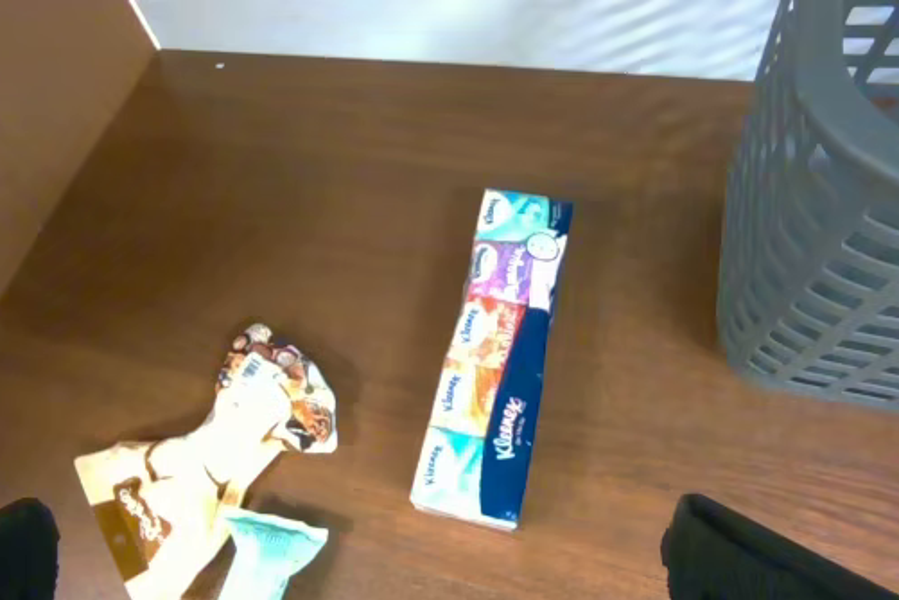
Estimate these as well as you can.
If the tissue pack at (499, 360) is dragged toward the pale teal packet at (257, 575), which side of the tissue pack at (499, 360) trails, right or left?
right
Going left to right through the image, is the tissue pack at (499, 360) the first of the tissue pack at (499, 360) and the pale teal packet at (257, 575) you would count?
no
